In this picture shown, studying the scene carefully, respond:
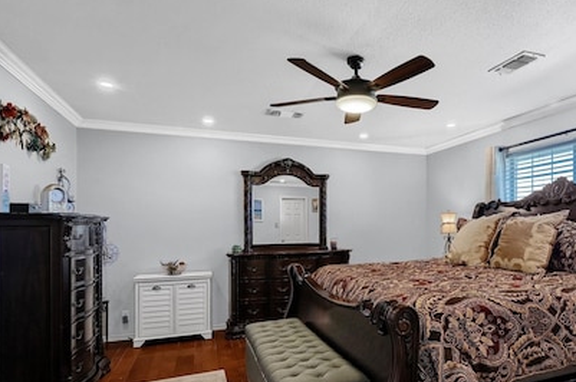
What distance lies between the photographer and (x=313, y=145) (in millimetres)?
5790

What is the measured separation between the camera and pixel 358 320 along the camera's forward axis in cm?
215

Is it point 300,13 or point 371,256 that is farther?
point 371,256

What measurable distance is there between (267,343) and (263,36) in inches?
84.9

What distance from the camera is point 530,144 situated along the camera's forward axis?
4.07 m

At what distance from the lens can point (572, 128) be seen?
360 centimetres

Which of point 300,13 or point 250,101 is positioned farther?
point 250,101

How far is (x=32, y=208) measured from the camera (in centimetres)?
314

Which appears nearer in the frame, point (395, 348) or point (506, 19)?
point (395, 348)

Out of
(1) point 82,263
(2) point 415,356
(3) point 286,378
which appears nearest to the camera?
(2) point 415,356

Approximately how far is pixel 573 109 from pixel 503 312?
306 centimetres

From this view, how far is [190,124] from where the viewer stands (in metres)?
5.16

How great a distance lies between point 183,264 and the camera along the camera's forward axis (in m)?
5.08

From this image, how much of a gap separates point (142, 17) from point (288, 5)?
0.95 metres

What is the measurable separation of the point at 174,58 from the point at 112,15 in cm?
61

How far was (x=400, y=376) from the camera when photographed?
1.61m

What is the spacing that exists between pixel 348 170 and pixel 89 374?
411 centimetres

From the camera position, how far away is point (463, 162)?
5270 millimetres

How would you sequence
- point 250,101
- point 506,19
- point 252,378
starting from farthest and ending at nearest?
1. point 250,101
2. point 252,378
3. point 506,19

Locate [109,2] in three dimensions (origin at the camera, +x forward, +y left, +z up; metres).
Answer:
(2.56, 1.00, 1.09)

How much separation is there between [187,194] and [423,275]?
11.6ft

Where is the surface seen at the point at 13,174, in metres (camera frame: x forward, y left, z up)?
(3.45, 2.12, 0.10)

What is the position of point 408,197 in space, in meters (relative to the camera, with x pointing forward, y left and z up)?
(6.12, -2.05, -0.12)
